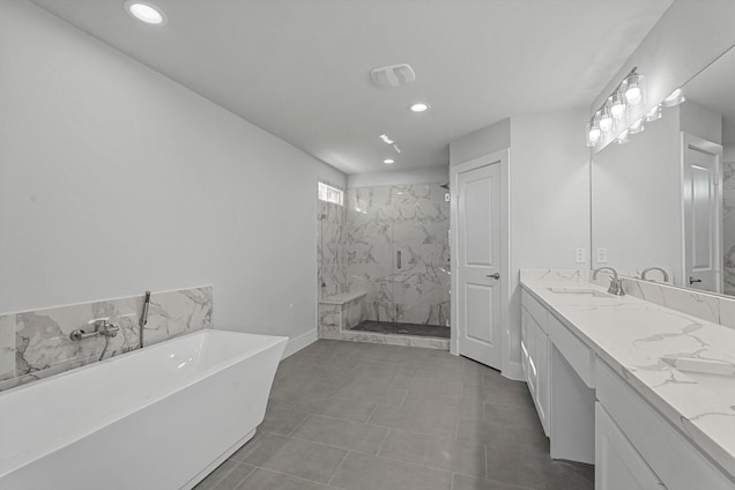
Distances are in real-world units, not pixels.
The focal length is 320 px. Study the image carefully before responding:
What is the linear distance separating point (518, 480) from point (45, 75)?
330 centimetres

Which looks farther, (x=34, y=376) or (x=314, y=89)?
(x=314, y=89)

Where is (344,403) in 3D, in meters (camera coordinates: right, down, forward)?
(-0.18, 1.28, 2.59)

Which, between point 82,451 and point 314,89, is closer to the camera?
point 82,451

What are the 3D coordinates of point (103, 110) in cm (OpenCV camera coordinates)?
(-160, -82, 196)

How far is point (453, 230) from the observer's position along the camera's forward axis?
3.79m

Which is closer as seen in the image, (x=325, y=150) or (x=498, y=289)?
(x=498, y=289)

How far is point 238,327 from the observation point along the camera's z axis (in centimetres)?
300

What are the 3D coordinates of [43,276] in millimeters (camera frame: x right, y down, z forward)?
(-1692, 165, 1685)

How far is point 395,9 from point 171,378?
2.59 metres

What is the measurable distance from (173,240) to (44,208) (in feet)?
2.53

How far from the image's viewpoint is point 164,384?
80.7 inches

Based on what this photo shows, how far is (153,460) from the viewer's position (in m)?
1.39

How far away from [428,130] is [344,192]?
2.36m

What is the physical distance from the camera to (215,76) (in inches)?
92.7

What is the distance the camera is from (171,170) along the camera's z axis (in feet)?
7.83

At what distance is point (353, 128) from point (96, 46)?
2.07 m

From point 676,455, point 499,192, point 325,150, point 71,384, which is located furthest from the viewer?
point 325,150

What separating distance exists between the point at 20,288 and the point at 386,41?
2357 millimetres

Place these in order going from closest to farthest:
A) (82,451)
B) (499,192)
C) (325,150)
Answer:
1. (82,451)
2. (499,192)
3. (325,150)

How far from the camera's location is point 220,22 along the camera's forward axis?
178 cm

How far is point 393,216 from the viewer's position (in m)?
5.35

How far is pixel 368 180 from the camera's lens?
5.45m
